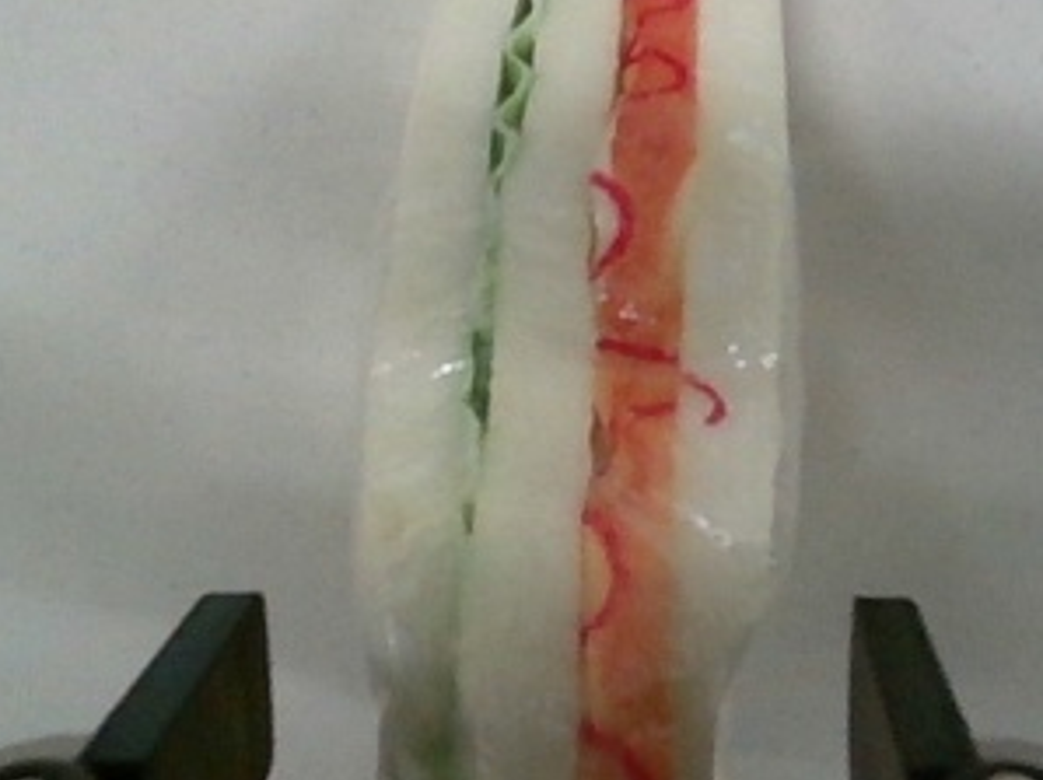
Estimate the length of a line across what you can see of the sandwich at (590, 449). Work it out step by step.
Physical span ≈ 4.9 cm
Opposite edges: (362, 449), (796, 449)
Span in the image = 796 - 362 = 434 px
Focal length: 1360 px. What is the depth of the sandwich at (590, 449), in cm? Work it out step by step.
Distance = focal length * physical span / span in the image = 1360 * 4.9 / 434 = 15.4 cm
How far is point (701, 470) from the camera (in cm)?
14.8
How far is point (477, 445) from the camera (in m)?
0.151
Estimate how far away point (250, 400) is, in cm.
23.2
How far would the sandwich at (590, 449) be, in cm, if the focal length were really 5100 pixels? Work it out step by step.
Distance = focal length * physical span / span in the image = 5100 * 4.9 / 434 = 57.6 cm
